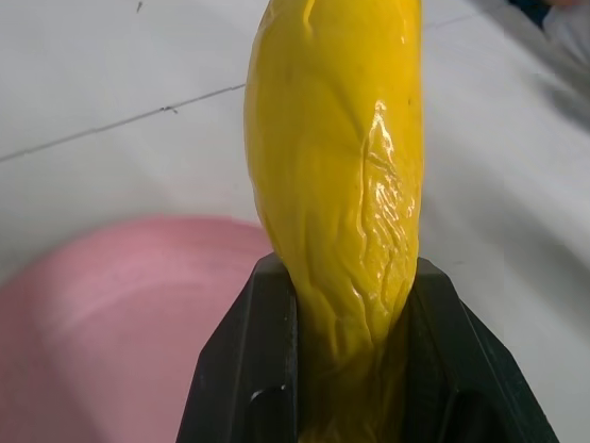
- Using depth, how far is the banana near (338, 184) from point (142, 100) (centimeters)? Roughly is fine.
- 23 centimeters
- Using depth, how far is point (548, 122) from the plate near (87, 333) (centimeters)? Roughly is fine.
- 49 centimeters
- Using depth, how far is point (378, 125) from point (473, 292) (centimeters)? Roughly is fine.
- 24 centimeters
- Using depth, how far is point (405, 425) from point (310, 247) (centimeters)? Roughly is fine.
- 3 centimeters
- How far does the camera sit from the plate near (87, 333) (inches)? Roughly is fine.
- 7 inches
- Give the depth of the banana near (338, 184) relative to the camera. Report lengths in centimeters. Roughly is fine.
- 7 centimeters
